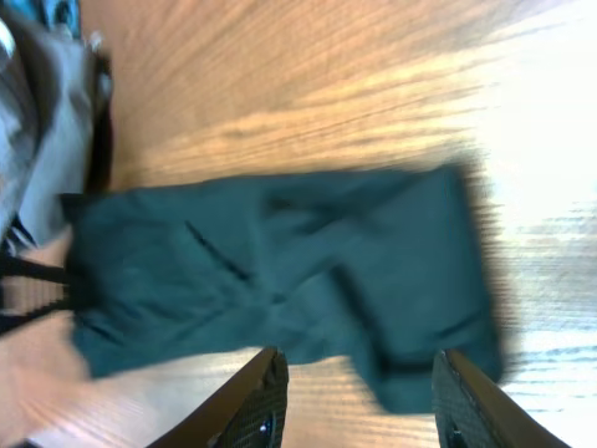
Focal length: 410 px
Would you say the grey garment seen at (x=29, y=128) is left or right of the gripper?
left
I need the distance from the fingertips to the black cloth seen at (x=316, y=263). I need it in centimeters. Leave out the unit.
18.8
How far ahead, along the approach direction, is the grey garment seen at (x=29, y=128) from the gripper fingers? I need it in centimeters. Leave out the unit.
31.2
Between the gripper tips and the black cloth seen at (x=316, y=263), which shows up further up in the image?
the black cloth seen at (x=316, y=263)
